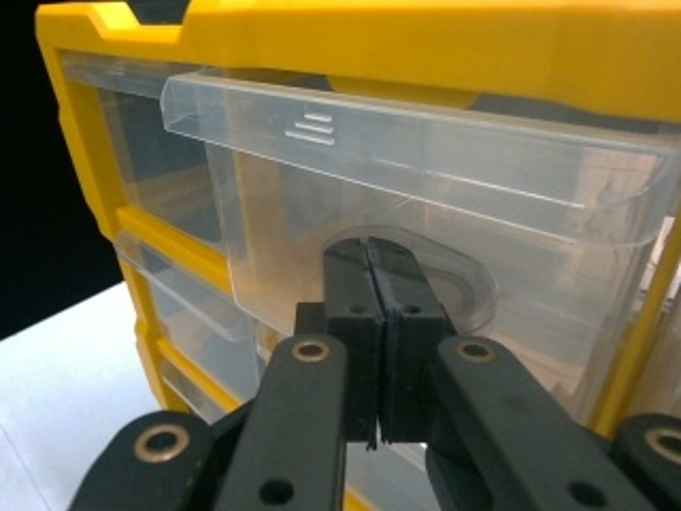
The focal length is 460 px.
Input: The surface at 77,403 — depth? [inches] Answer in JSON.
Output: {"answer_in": 16}
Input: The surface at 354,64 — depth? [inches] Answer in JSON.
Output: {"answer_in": 4}
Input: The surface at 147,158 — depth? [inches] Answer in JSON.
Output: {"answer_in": 9}
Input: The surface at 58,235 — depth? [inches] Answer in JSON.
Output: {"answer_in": 45}
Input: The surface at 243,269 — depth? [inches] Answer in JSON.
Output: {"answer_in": 7}
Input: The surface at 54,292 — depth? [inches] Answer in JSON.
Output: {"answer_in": 47}
